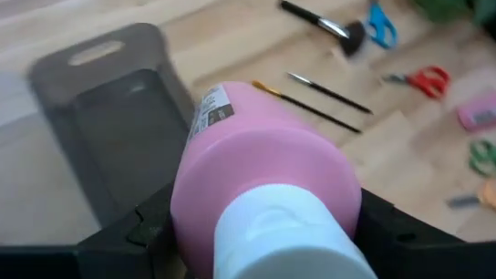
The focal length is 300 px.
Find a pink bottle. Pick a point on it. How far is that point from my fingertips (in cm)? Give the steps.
Where the fingertips would meet: pixel (252, 182), depth ≈ 11.0 cm
Pink bottle: pixel (265, 209), depth ≈ 6.0 cm
Ahead = object depth - fingertip depth = 6.0 - 11.0 = -5.0 cm
Right of the fingertips ≈ -0.2 cm
Down from the fingertips ≈ -0.3 cm
Straight-line distance = √(ahead² + right² + down²) = √((-5.0)² + (-0.2)² + (-0.3)²) = 5.0 cm
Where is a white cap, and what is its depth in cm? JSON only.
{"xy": [286, 251], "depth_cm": 4.7}
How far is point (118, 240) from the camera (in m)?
0.059
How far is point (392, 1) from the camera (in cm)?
51.4
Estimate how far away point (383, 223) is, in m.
0.065
